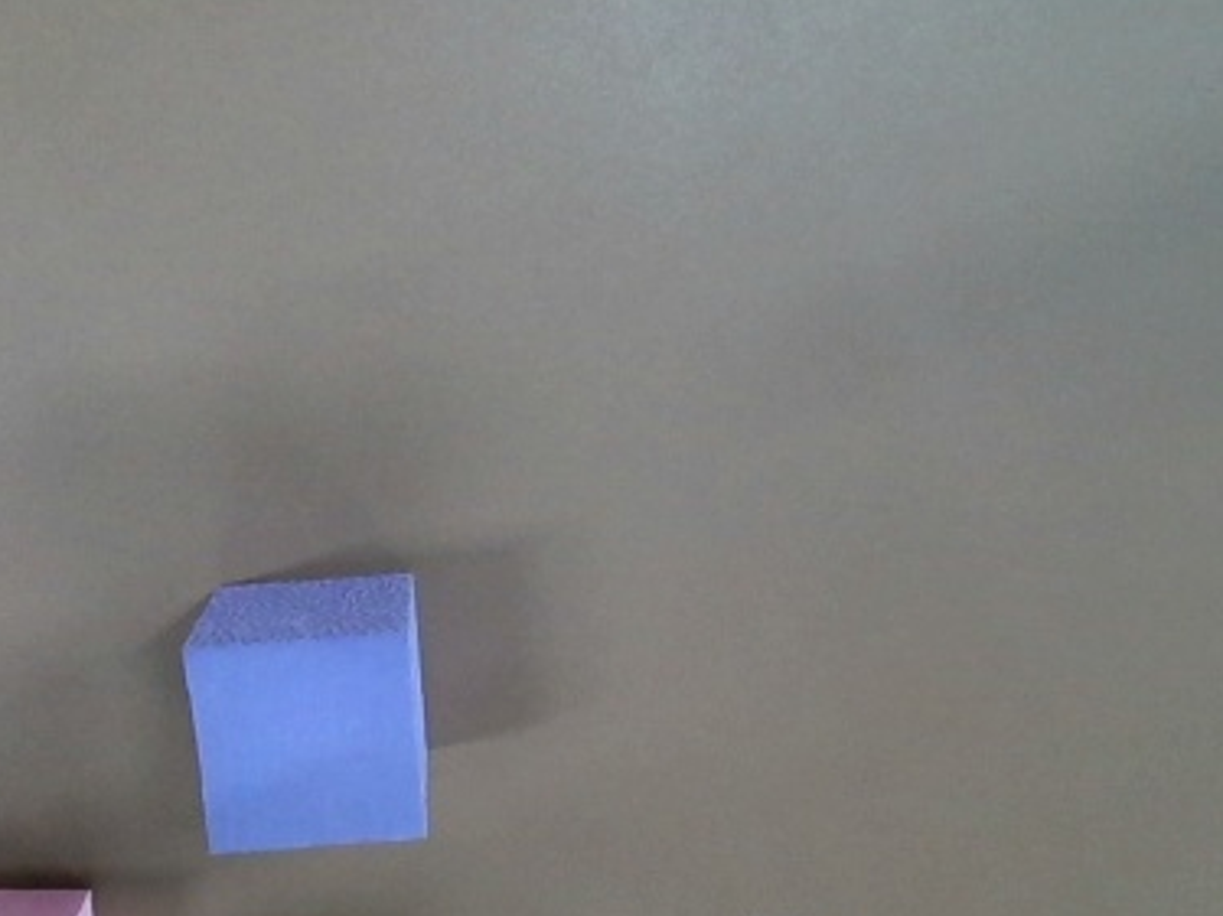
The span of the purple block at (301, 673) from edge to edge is 6.1 centimeters.
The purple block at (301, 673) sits 33.4 centimeters from the camera.
